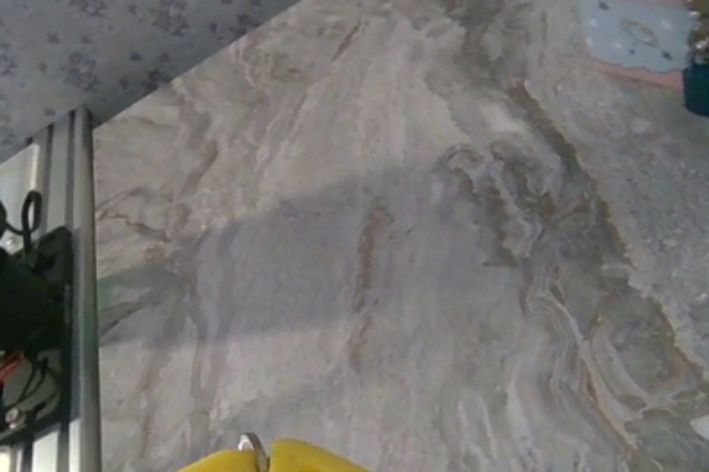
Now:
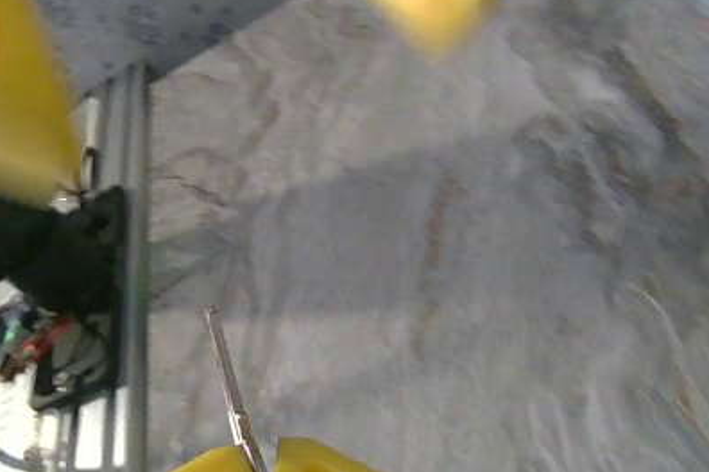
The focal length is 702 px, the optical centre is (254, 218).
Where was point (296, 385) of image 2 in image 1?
[244, 404]
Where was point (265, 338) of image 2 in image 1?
[213, 362]
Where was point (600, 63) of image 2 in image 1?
[506, 99]
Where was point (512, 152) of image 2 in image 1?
[434, 180]
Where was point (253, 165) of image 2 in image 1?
[195, 202]
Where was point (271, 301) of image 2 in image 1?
[217, 327]
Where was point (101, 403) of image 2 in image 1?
[54, 436]
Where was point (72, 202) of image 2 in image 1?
[18, 244]
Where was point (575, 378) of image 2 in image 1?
[497, 378]
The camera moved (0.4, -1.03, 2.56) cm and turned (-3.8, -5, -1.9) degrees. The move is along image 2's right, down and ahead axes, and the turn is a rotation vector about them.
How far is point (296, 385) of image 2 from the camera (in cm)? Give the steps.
Match in image 1: (244, 404)
Lens distortion: small
Without the rotation = (244, 404) rotated by (3.8, 5, 1.9) degrees = (300, 356)
Disparity in y = 356 - 385 = -29 px
Pixels from centre = 356 - 218 = 138 px
Depth = (focal length * move down - pixels from centre * move ahead) / disparity = (702 * (-1.03) - 138 * 2.56) / (-29) = (-723.06 - 353.28) / (-29) = -1076.34 / (-29) = 37.1 cm
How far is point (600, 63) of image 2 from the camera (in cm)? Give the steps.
Match in image 1: (506, 99)
Lens distortion: small
Without the rotation = (506, 99) rotated by (3.8, 5, 1.9) degrees = (586, 55)
Disparity in x = 586 - 600 = -14 px
Pixels from centre = 586 - 254 = 332 px
Depth = (focal length * move right - pixels from centre * move ahead) / disparity = (702 * 0.4 - 332 * 2.56) / (-14) = (280.8 - 849.92) / (-14) = -569.12 / (-14) = 40.7 cm
